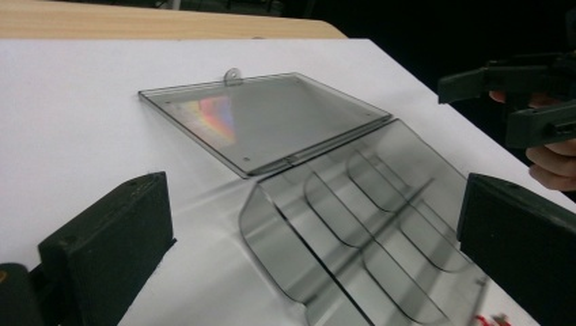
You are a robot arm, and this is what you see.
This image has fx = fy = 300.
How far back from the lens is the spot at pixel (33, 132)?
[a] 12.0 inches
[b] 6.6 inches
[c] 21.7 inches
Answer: b
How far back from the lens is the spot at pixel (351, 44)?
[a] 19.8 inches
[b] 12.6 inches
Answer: a
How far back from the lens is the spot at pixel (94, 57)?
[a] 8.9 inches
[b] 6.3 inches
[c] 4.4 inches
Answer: a
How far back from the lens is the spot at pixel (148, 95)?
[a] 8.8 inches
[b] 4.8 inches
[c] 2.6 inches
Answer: a
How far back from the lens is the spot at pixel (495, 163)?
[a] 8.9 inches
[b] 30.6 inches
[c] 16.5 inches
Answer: c
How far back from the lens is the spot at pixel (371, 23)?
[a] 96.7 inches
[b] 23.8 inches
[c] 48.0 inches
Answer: c
